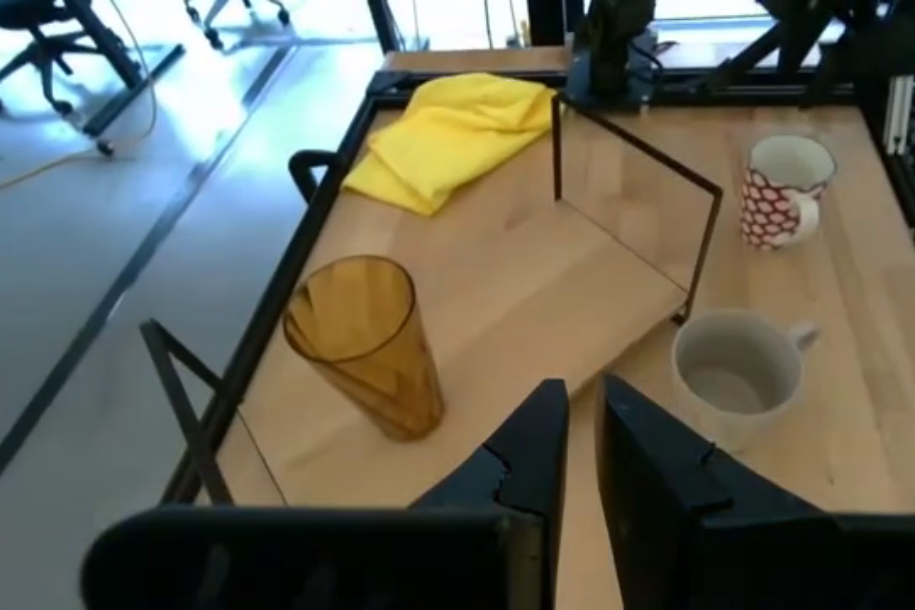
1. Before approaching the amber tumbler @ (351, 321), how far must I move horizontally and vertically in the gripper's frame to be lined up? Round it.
Left: 14 centimetres; down: 9 centimetres.
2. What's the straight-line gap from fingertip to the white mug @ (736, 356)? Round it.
About 42 centimetres.
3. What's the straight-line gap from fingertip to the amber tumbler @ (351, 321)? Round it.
About 33 centimetres.
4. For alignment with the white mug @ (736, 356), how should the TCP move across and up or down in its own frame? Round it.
Right: 17 centimetres; down: 15 centimetres.
